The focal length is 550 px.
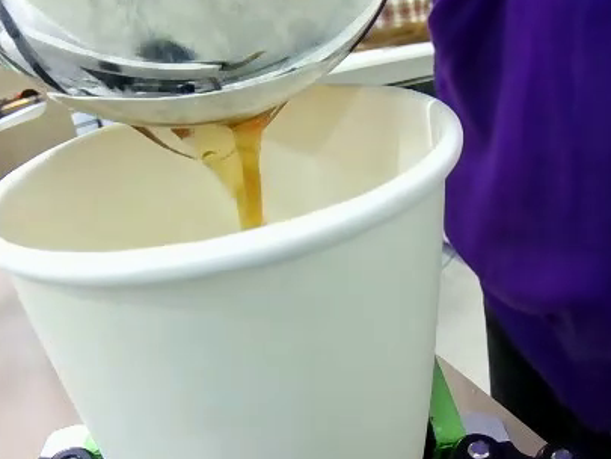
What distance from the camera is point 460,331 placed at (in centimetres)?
171.8

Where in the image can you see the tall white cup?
(230,360)

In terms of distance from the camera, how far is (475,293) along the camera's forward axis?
1.893 meters

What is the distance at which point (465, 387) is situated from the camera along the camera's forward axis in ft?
0.974

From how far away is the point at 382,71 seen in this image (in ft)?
5.589

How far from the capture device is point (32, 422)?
0.322 meters

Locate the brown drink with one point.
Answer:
(246, 177)

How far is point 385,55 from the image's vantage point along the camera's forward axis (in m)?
1.737

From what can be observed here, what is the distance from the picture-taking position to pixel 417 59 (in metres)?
1.740

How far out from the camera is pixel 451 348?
1.647 m
